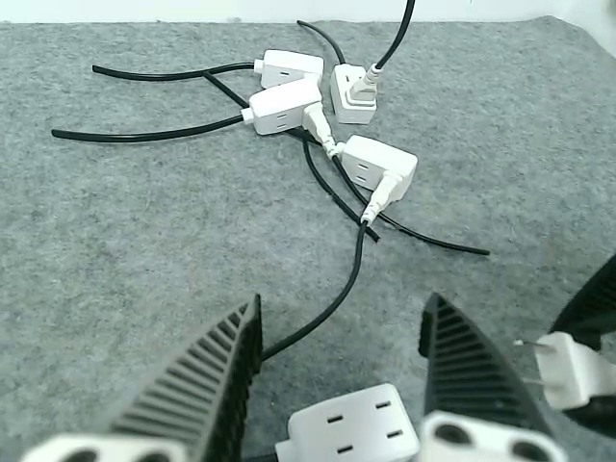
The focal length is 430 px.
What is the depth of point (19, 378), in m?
0.185
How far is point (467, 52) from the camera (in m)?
0.502
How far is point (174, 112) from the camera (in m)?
0.327
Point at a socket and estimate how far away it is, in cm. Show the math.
Location: (348, 431)
Endpoints: (288, 422), (410, 422)
Size in pixels = 410 − 288 = 122 px
Actual size ≈ 5.1 cm
Distance = focal length × actual size / size in pixels = 430 × 5.1 / 122 = 18.0 cm
